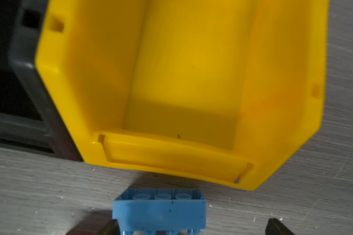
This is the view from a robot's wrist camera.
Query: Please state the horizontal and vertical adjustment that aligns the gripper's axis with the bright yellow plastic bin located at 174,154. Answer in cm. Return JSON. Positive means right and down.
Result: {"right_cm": -1.5, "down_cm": -3.4}
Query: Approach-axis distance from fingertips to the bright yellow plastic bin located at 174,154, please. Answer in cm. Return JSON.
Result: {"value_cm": 2.1}
